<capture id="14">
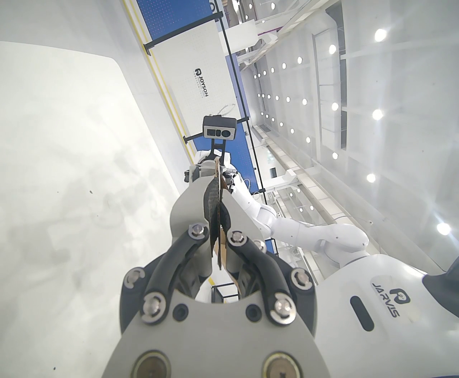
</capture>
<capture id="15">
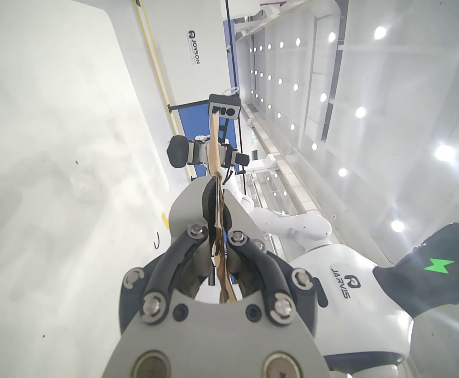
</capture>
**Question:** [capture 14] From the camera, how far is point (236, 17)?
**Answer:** Roughly 408 centimeters from the viewpoint.

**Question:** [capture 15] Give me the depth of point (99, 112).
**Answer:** Maybe 36 centimeters.

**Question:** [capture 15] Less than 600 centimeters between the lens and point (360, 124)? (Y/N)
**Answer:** Y

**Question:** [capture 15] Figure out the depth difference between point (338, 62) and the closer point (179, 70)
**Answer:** Around 128 centimeters deeper.

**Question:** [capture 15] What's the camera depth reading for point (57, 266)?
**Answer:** It's about 23 centimeters away.

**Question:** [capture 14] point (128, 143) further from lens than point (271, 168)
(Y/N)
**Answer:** N

